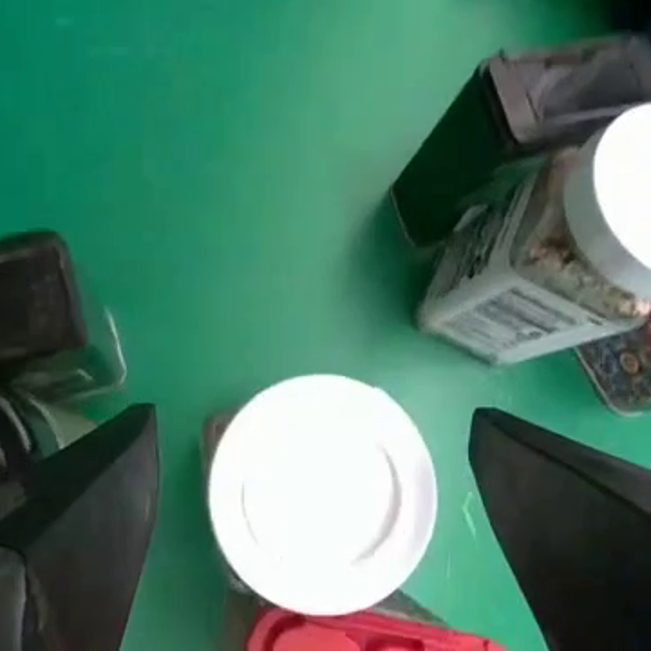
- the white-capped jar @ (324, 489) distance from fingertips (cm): 1.2
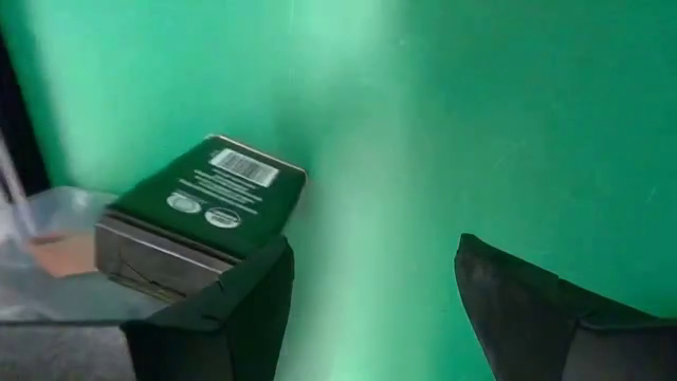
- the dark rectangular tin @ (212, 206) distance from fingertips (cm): 6.6
